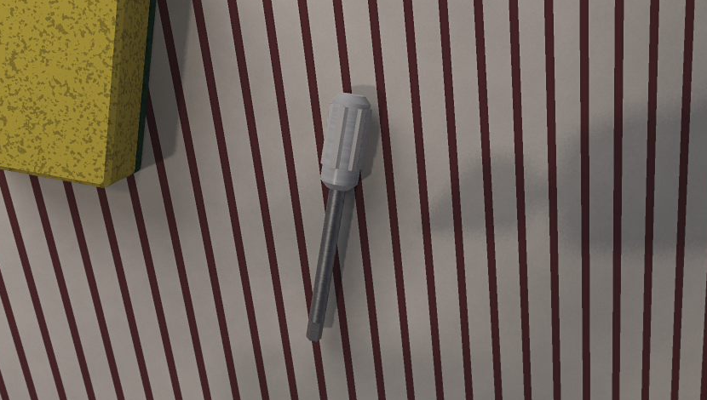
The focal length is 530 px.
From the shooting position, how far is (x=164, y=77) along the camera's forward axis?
0.23 m

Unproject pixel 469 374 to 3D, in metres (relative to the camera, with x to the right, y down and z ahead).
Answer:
(0.059, 0.088, 0.269)

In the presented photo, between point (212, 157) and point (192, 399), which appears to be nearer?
point (212, 157)

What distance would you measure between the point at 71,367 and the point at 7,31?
16.4 centimetres

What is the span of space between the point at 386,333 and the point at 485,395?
0.06 metres

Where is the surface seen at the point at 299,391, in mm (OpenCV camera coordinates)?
(-28, 98, 272)

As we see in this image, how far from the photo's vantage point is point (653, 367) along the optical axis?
0.878ft

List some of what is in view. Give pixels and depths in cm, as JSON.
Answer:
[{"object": "sponge", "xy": [71, 84], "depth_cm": 20.2}, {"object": "screwdriver", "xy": [339, 179], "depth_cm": 22.7}]

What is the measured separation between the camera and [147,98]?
9.30 inches

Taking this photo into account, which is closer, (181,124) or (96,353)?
(181,124)

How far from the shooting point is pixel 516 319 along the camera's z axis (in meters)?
0.26

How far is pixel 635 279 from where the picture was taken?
0.26m

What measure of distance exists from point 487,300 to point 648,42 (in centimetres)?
13.5

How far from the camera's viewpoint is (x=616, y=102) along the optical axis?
0.24 m

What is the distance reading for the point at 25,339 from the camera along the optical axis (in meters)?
0.27

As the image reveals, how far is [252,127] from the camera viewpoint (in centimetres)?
23.9

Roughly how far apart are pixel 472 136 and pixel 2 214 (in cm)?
22.0

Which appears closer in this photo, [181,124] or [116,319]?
[181,124]
